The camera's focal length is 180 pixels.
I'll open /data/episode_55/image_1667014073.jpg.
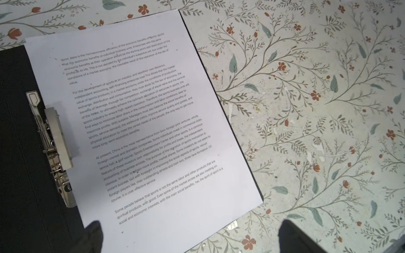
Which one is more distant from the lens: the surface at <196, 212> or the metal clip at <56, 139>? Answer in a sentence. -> Seen from the camera, of the surface at <196, 212> and the metal clip at <56, 139> the further one is the surface at <196, 212>.
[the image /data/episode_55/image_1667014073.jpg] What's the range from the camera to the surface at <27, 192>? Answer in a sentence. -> By my estimate, the surface at <27, 192> is 18.5 cm from the camera.
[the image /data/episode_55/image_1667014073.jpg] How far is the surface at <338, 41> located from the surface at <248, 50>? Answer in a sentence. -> The direct distance between the surface at <338, 41> and the surface at <248, 50> works out to 19.8 cm.
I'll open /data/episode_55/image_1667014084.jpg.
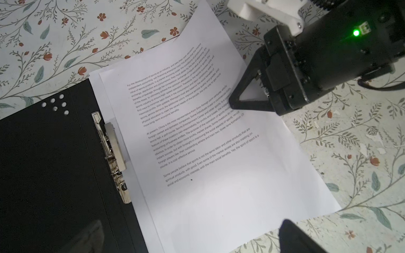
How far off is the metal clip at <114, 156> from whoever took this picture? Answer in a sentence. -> The camera sees the metal clip at <114, 156> at a depth of 24.5 cm.
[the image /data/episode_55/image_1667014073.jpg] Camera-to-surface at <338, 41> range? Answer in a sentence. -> Seen from the camera, the surface at <338, 41> lies at a depth of 36.9 cm.
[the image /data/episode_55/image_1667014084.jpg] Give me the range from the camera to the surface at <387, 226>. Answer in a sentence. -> The range from the camera to the surface at <387, 226> is 24.3 cm.
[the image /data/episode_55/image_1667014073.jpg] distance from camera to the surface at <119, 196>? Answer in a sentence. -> The range from the camera to the surface at <119, 196> is 20.8 cm.
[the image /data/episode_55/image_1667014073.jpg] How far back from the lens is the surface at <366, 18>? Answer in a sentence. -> The surface at <366, 18> is at a depth of 40.5 cm.
